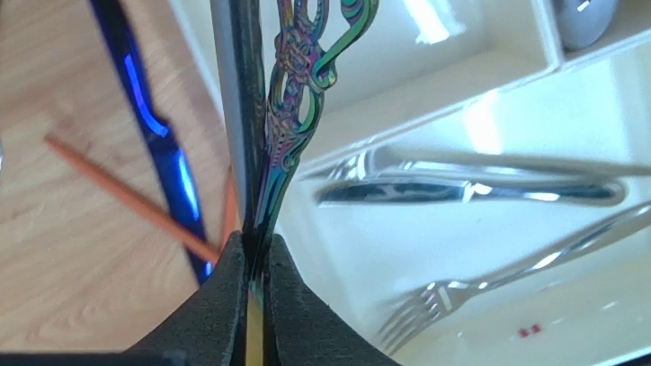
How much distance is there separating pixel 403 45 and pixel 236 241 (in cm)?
22.7

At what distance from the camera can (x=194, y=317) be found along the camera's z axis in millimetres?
89

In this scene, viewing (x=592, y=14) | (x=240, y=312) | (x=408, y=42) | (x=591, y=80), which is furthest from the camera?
(x=591, y=80)

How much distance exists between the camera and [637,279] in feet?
1.257

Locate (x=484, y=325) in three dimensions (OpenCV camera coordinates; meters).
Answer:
(0.100, 0.091, 0.387)

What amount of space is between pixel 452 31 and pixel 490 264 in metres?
0.151

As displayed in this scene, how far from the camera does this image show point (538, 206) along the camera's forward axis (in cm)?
37.8

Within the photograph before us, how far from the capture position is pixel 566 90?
0.355 m

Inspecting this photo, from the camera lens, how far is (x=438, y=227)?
375mm

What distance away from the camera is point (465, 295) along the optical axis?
15.46 inches

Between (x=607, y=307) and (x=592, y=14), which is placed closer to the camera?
(x=592, y=14)

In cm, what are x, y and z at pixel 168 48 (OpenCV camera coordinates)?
(-8.9, -7.7, 32.2)

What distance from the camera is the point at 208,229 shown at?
1.188ft

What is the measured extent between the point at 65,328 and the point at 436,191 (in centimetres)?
25.8

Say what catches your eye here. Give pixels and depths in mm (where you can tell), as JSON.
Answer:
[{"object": "silver shaft", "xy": [225, 7]}, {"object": "blue knife", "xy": [150, 115], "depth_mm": 330}, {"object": "ornate handle", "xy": [305, 21]}]

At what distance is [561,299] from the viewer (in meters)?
0.386

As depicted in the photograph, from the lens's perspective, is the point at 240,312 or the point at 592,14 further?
the point at 592,14

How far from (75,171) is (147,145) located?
0.049 meters
